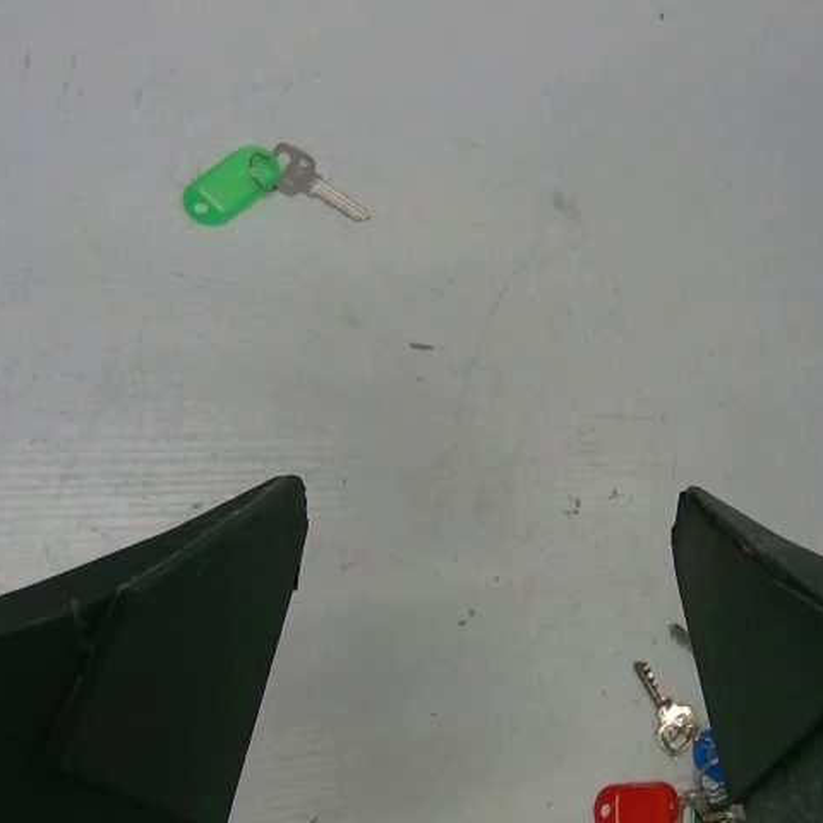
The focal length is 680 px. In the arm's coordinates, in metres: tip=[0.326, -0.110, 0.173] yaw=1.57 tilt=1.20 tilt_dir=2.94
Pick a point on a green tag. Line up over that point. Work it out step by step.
Green tag: pixel (247, 172)
Spot straight below the gripper: (335, 547)
Error right in the picture ≈ -0.054 m
Error up in the picture ≈ 0.168 m
Picture right, in the arm's axes = (cos(yaw), sin(yaw)) = (cos(1.57), sin(1.57)) = (0.001, 1.000)
Picture up, in the arm's axes = (-sin(yaw), cos(yaw)) = (-1.000, 0.001)
Move = error right · picture right + error up · picture up = -0.054 · (0.001, 1.000) + 0.168 · (-1.000, 0.001) = (-0.168, -0.054) m
Goal = tip + move = (0.326, -0.110) + (-0.168, -0.054) = (0.158, -0.164) m
Distance to move = √((-0.168)² + (-0.054)²) = 0.176 m
Lined up already (within 0.02 m)? 0.176 ≥ 0.02, so no
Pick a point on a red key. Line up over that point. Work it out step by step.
Red key: pixel (652, 798)
Spot straight below the gripper: (335, 547)
Error right in the picture ≈ 0.162 m
Error up in the picture ≈ -0.115 m
Picture right, in the arm's axes = (cos(yaw), sin(yaw)) = (cos(1.57), sin(1.57)) = (0.001, 1.000)
Picture up, in the arm's axes = (-sin(yaw), cos(yaw)) = (-1.000, 0.001)
Move = error right · picture right + error up · picture up = 0.162 · (0.001, 1.000) + (-0.115) · (-1.000, 0.001) = (0.115, 0.162) m
Goal = tip + move = (0.326, -0.110) + (0.115, 0.162) = (0.441, 0.052) m
Distance to move = √(0.115² + 0.162²) = 0.199 m
Lined up already (within 0.02 m)? 0.199 ≥ 0.02, so no
